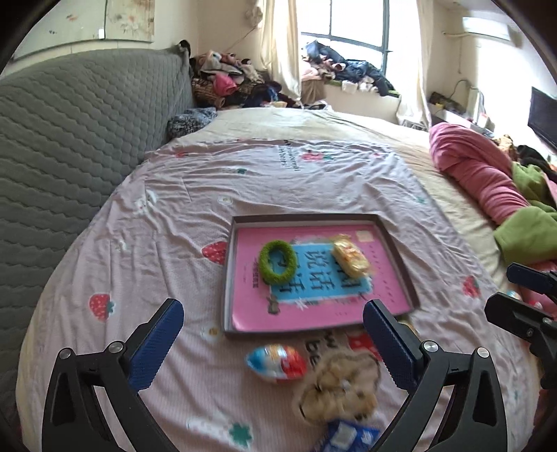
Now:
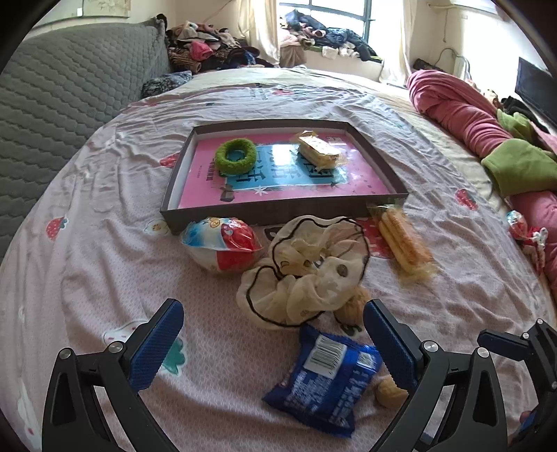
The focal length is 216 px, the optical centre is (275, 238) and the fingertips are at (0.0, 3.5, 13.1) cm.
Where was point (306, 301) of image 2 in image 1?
[337, 413]
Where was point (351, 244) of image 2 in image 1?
[369, 372]
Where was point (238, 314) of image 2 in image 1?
[288, 409]
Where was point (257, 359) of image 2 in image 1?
[300, 437]
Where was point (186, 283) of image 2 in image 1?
[248, 387]
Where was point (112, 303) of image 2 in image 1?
[186, 398]
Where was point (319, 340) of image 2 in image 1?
[339, 426]
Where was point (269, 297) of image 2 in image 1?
[313, 407]
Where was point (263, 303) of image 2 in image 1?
[310, 412]
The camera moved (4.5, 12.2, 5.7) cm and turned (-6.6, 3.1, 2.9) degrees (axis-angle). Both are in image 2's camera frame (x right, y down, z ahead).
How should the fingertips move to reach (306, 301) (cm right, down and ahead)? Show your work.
Same point in image 1: (337, 413)
Lens distortion: too large to triangulate
Depth ≈ 13.4 cm
Right of the camera ≈ 2.0 cm
Down from the camera ≈ 4.1 cm
Offset = (right, down, depth) - fingertips = (2.0, 4.1, 13.4) - (0.0, 3.5, 13.1) = (2.0, 0.6, 0.3) cm
Is that point where the fingertips would close? maybe
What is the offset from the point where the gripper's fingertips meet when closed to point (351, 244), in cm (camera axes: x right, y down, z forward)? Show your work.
Same point in image 1: (369, 372)
Lens distortion: too large to triangulate
Depth ≈ 16.0 cm
Right of the camera ≈ 5.9 cm
Down from the camera ≈ 0.4 cm
Offset = (right, down, depth) - fingertips = (5.9, 0.4, 16.0) - (0.0, 3.5, 13.1) = (5.9, -3.1, 2.9) cm
Is that point where the fingertips would close? no
